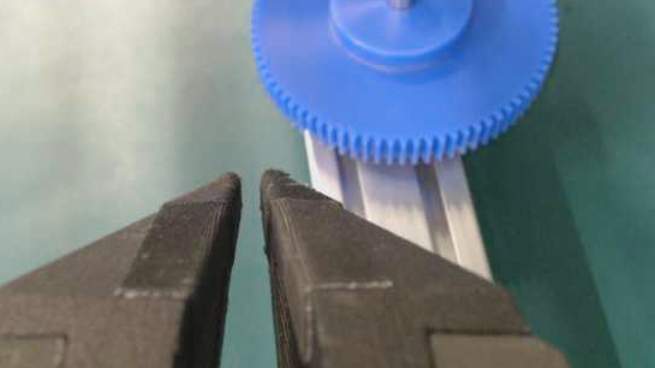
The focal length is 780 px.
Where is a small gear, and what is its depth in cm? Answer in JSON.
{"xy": [416, 83], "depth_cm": 29.3}
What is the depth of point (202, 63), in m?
0.371
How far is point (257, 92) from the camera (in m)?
0.360
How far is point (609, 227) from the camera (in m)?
0.311
